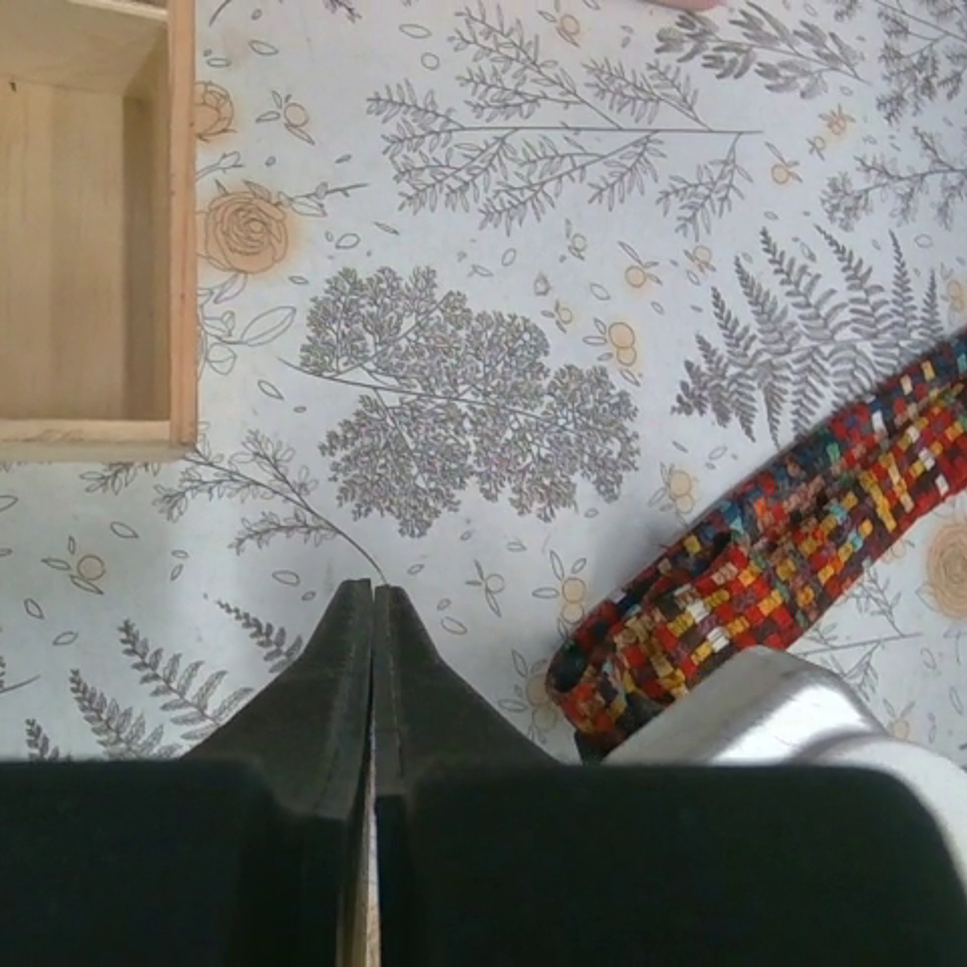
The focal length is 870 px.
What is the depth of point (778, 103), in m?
0.354
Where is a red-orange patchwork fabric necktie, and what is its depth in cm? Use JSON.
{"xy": [774, 553], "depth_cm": 32.9}
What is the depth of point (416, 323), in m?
0.292
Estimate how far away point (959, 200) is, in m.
0.388
